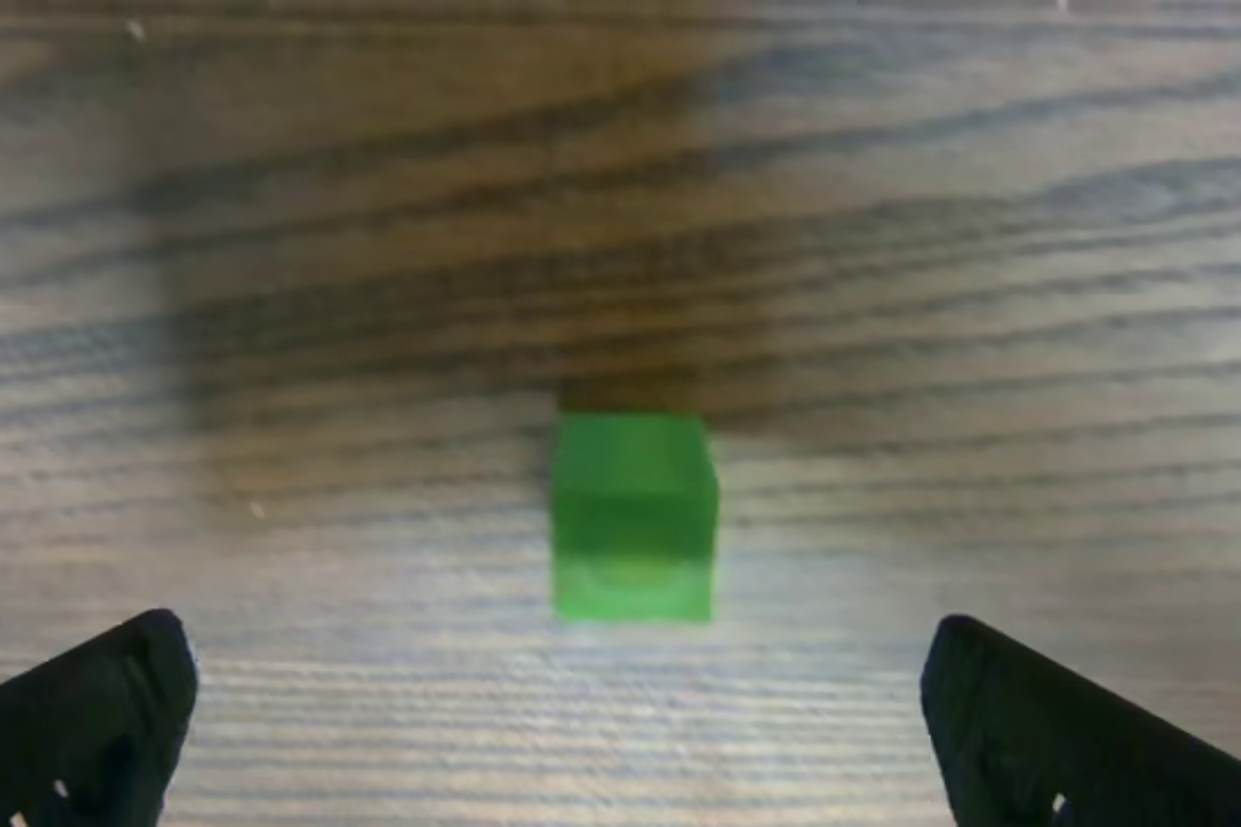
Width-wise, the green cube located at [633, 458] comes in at 2.4 centimeters.
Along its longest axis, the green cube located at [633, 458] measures 3.5 centimeters.
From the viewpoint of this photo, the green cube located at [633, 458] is 12.0 centimeters away.
